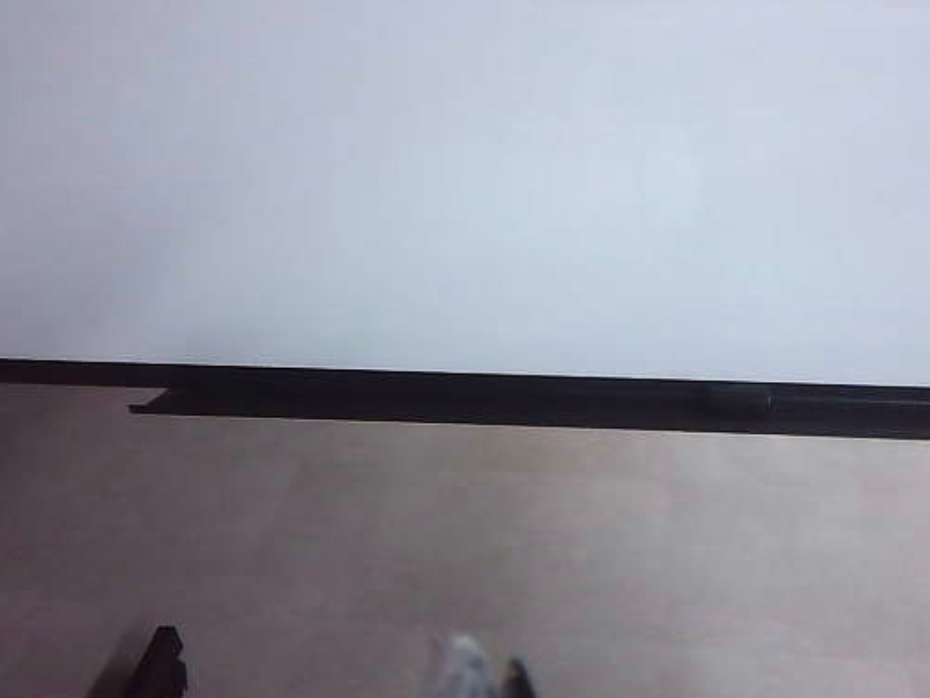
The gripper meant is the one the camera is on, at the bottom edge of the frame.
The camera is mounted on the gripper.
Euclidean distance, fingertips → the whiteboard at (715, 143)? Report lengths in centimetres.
31.7

